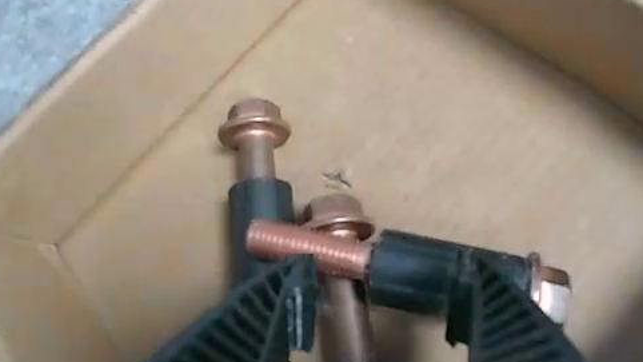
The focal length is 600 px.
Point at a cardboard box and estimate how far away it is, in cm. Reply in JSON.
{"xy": [507, 94], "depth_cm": 16.6}
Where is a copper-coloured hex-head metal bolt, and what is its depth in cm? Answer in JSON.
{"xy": [256, 130], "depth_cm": 16.6}
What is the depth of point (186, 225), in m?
0.18
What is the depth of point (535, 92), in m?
0.16
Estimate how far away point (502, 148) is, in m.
0.16
